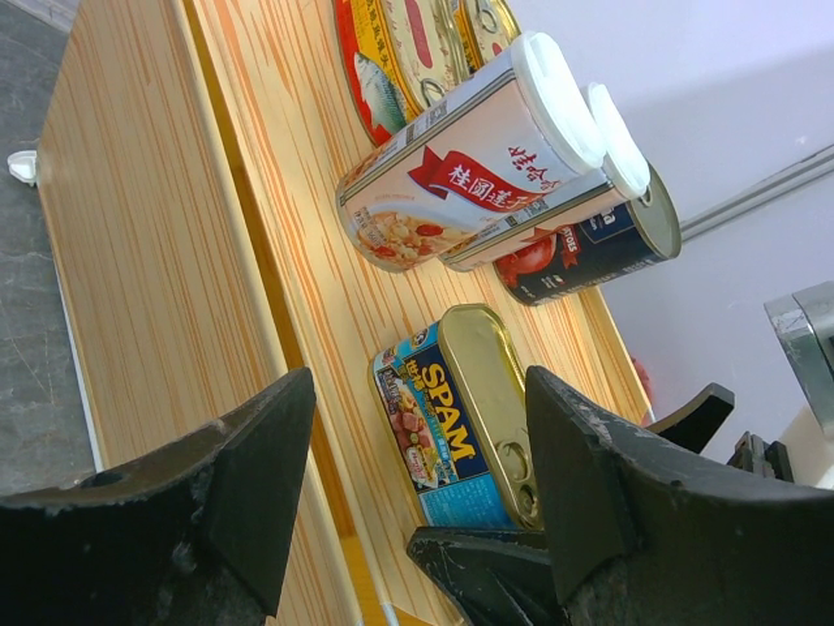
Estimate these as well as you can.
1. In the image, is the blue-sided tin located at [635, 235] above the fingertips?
yes
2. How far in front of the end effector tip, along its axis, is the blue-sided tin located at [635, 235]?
5.8 in
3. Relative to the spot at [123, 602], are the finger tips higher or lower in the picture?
higher
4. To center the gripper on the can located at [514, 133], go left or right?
right
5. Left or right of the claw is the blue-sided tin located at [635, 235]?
right
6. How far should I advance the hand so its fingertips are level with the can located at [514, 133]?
4.2 in
